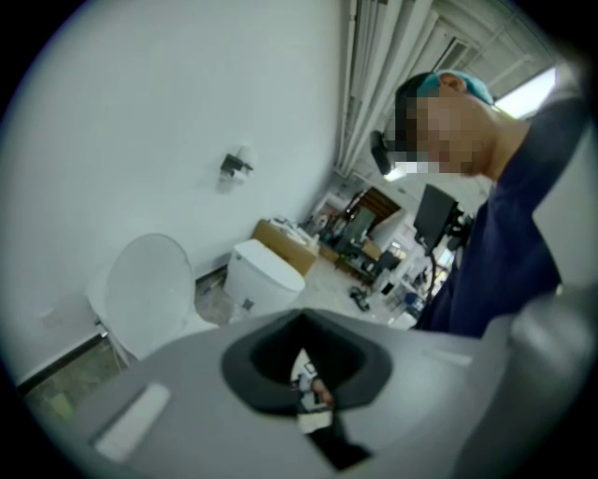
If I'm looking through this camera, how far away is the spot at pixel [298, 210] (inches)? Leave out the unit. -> 118.5
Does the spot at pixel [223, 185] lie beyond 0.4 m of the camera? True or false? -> True.
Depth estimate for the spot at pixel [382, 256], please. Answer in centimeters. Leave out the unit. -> 374.1
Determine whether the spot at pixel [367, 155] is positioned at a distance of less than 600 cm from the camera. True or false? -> True.
